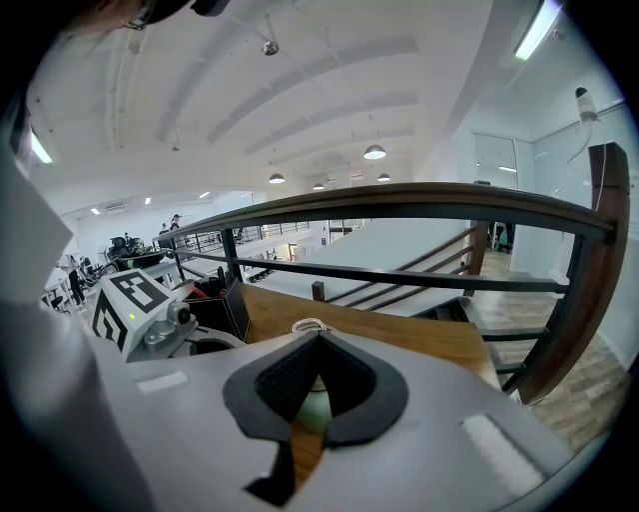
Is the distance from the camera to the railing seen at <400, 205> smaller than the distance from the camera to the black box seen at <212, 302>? no
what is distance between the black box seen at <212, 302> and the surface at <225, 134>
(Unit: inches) About 207.8 in, straight-line.
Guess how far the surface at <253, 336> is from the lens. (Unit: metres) It's 0.308 m away.
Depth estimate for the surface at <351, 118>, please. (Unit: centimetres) That's 311.9 cm.
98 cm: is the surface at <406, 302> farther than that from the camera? yes
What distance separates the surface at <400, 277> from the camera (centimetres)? Around 37.6 cm.
